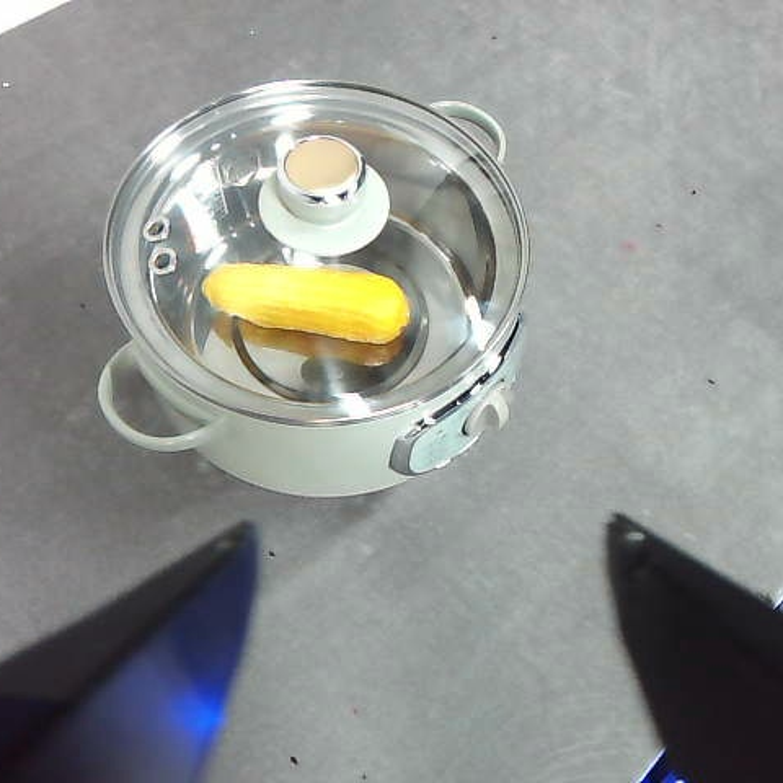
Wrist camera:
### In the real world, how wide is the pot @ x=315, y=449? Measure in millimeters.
About 230 mm.

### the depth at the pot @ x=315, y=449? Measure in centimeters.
I'd say 40.0 cm.

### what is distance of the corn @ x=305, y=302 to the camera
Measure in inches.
The depth is 17.7 in.

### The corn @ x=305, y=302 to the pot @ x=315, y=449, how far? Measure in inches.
About 3.9 in apart.

